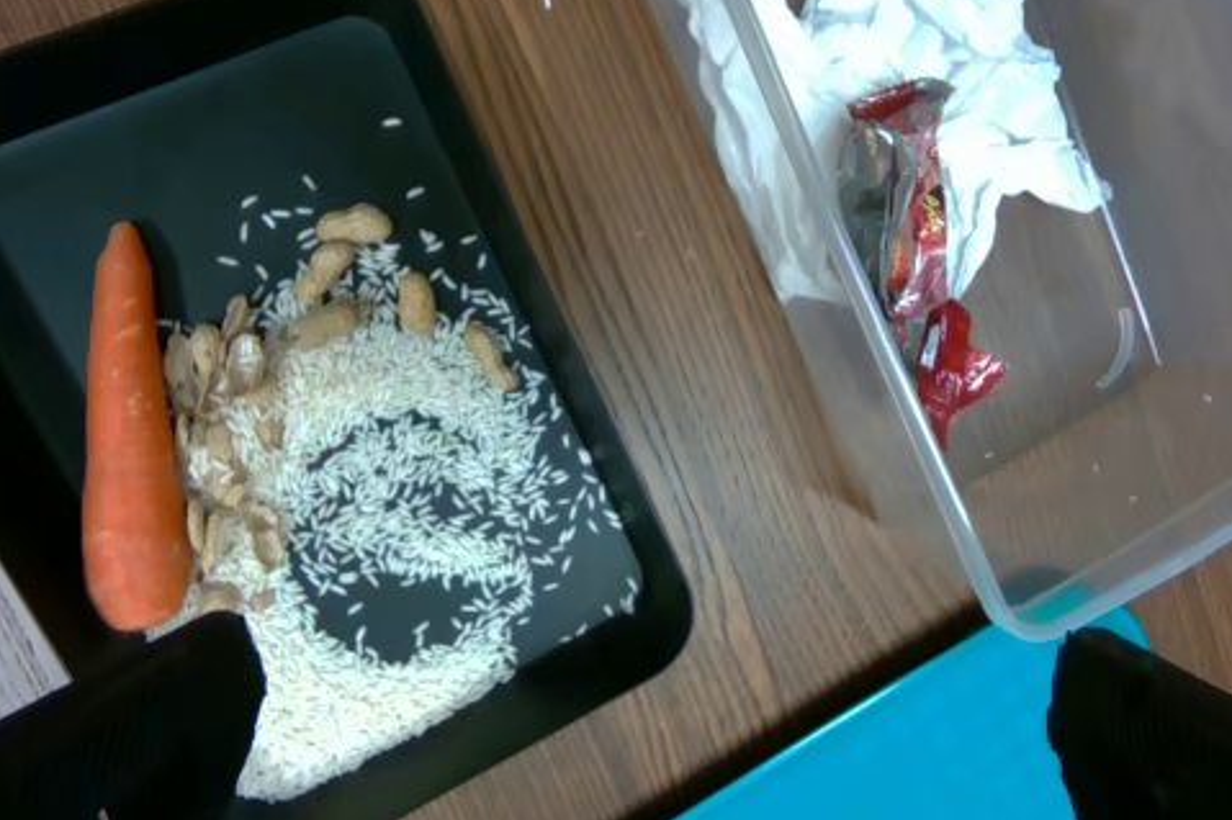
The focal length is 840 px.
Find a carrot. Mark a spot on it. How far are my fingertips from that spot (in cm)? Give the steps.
Where the fingertips would meet: at (651, 660), depth ≈ 9.5 cm
Carrot: at (137, 556), depth ≈ 26.9 cm
Ahead = object depth - fingertip depth = 26.9 - 9.5 = 17.4 cm
Right of the fingertips ≈ -16.9 cm
Down from the fingertips ≈ 2.8 cm
Total distance = √(ahead² + right² + down²) = √(17.4² + (-16.9)² + 2.8²) = 24.4 cm
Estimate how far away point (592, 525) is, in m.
0.33
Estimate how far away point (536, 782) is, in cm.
33.4
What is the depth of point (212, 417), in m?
0.29
